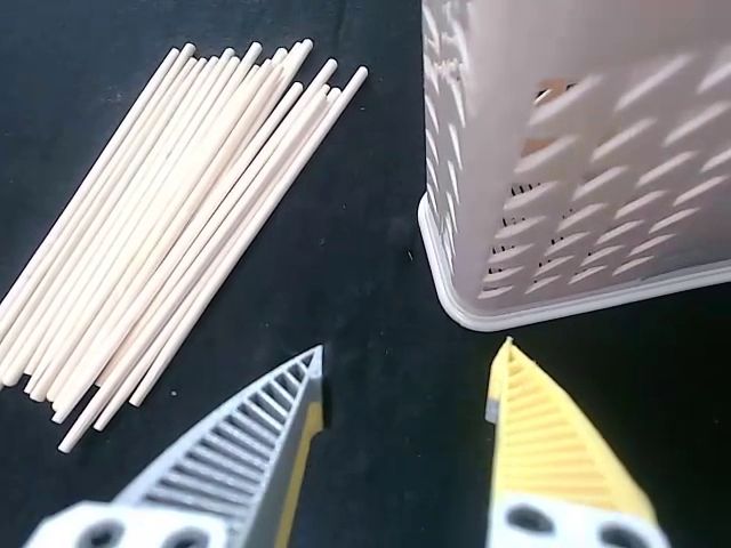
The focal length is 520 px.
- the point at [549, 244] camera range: 0.156 m.
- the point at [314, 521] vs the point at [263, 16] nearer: The point at [314, 521].
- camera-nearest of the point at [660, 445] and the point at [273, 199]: The point at [660, 445].
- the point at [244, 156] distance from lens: 0.254 m.
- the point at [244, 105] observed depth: 0.266 m.
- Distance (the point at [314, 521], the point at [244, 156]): 0.165 m.
